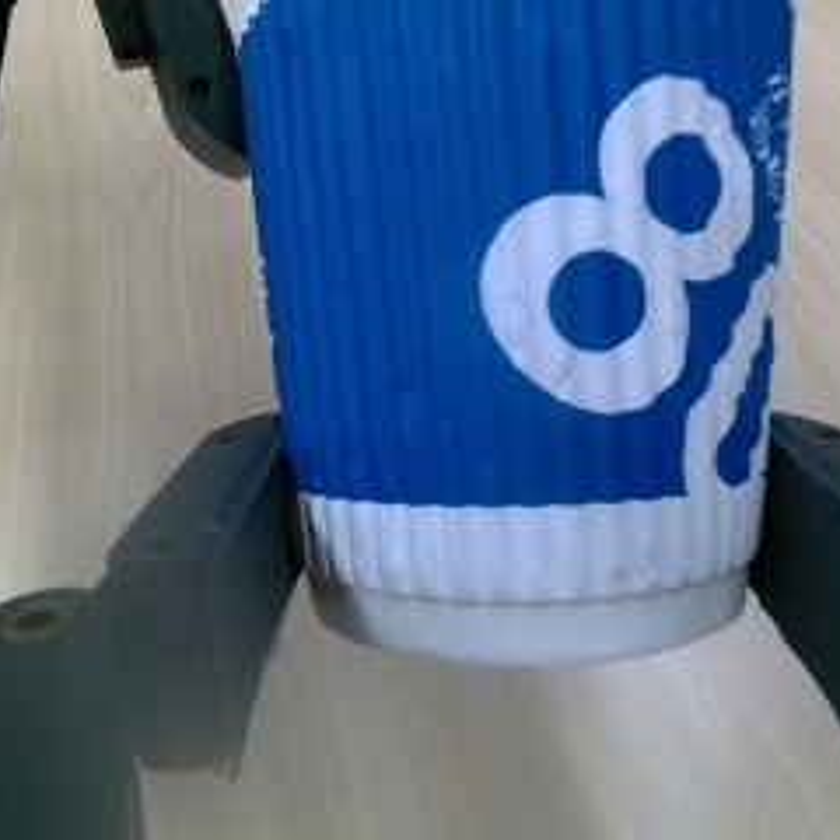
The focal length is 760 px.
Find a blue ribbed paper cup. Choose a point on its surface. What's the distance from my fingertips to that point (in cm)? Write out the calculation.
Where the fingertips would meet: at (510, 462), depth ≈ 11.2 cm
Blue ribbed paper cup: at (519, 148), depth ≈ 6.4 cm
Ahead = object depth - fingertip depth = 6.4 - 11.2 = -4.8 cm
Right of the fingertips ≈ -0.3 cm
Down from the fingertips ≈ -2.9 cm
Distance = √(ahead² + right² + down²) = √((-4.8)² + (-0.3)² + (-2.9)²) = 5.6 cm
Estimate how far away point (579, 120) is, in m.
0.063
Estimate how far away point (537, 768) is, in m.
0.166
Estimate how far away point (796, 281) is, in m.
0.249
